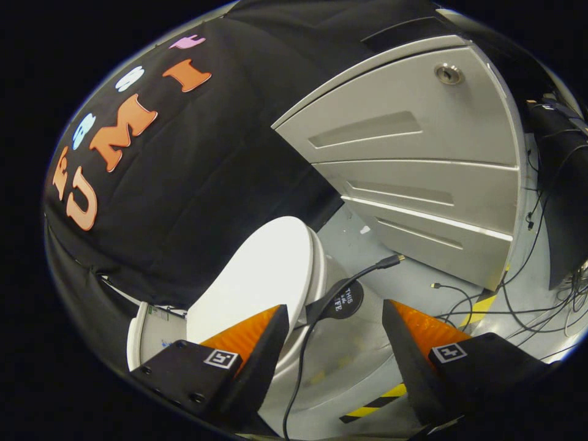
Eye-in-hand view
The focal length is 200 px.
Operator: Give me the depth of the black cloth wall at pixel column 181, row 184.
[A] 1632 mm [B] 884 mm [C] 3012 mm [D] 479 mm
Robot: [B] 884 mm
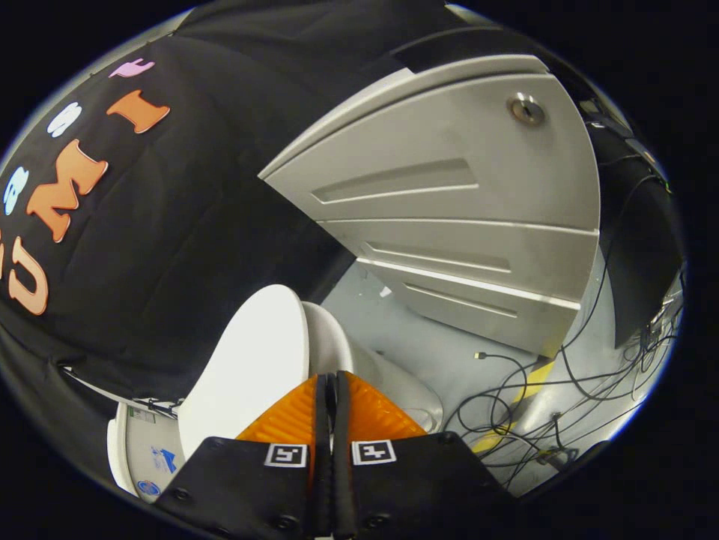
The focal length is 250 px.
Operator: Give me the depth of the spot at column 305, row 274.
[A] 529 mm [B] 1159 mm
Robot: [B] 1159 mm
